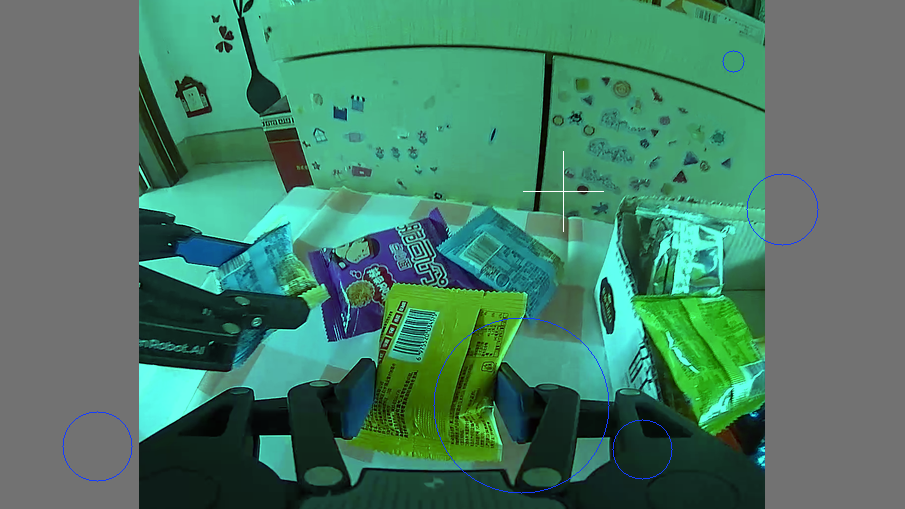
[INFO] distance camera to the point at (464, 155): 0.347 m.
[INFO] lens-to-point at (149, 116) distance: 0.868 m.
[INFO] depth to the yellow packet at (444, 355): 0.137 m.
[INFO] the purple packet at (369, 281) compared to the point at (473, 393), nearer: The point at (473, 393).
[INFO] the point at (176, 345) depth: 0.101 m.
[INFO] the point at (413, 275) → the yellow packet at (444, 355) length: 0.120 m.
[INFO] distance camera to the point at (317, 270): 0.266 m.
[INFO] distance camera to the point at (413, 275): 0.253 m.
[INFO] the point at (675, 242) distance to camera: 0.194 m.
